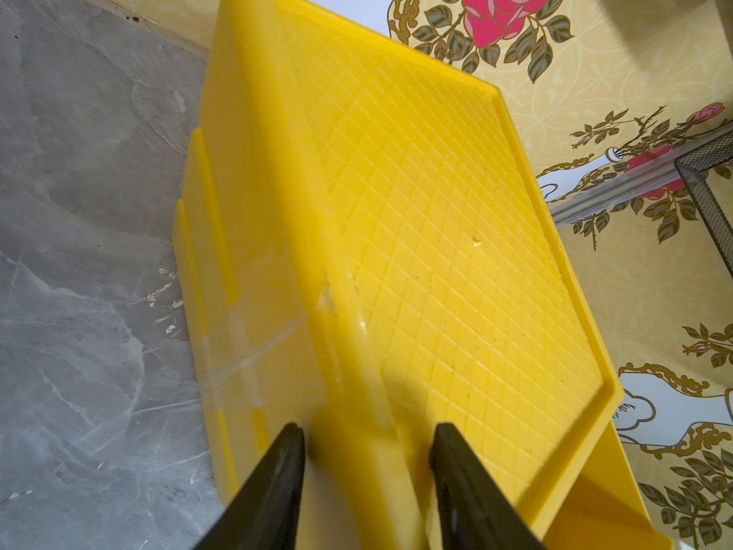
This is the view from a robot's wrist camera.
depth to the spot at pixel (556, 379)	15 cm
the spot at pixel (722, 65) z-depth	44 cm
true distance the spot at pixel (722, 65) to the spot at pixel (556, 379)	61 cm
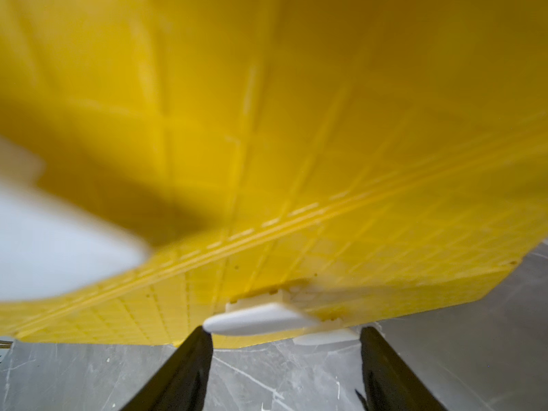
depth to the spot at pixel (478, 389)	12 cm
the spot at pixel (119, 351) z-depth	26 cm
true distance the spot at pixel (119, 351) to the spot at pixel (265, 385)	19 cm
